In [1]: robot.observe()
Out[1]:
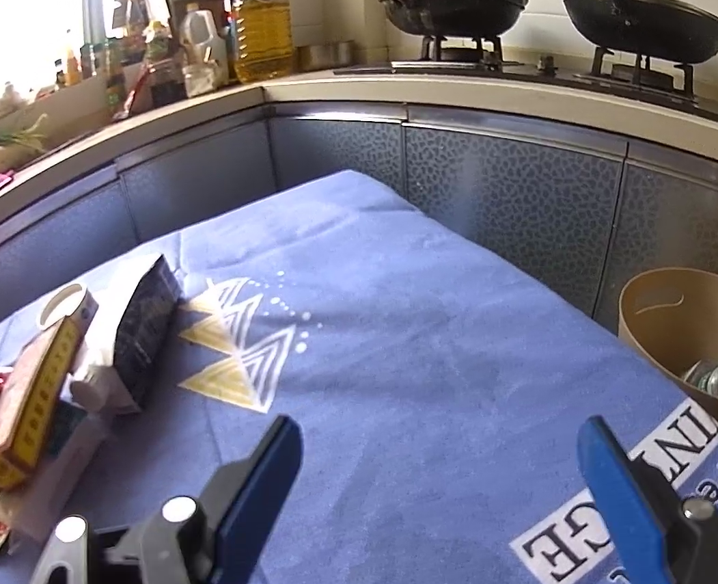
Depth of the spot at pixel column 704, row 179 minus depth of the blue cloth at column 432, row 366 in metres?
0.145
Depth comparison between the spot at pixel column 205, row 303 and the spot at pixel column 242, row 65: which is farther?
spot at pixel column 242, row 65
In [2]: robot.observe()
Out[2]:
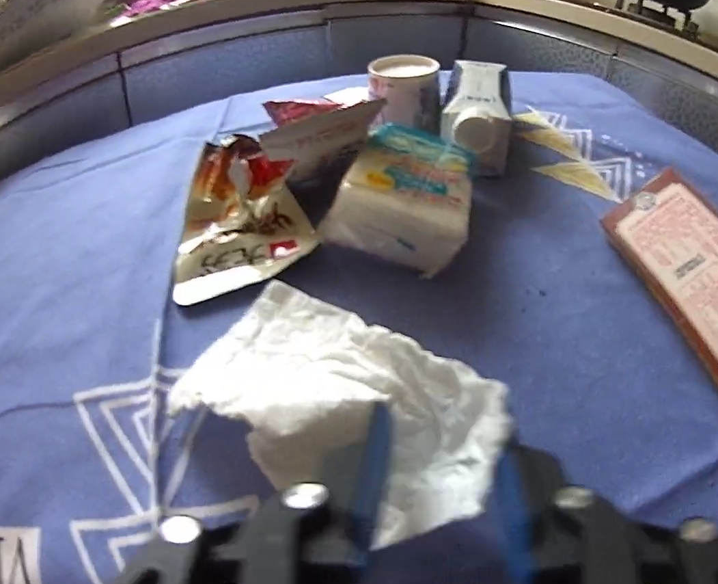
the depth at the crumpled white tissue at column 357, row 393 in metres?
0.116
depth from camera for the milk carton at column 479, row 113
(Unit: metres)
0.237
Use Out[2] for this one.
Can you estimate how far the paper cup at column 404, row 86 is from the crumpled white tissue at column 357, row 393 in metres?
0.237
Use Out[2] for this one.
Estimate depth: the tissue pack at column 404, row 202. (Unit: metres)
0.183
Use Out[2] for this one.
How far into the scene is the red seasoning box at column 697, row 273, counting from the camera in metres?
0.160
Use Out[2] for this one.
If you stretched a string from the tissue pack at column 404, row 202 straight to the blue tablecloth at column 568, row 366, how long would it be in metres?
0.102
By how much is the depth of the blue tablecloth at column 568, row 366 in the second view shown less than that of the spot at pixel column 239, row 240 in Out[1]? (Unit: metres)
0.255
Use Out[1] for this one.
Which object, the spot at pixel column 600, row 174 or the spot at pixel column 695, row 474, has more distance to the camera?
spot at pixel column 600, row 174
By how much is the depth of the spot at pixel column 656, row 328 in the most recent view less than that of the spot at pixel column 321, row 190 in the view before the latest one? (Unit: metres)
0.314
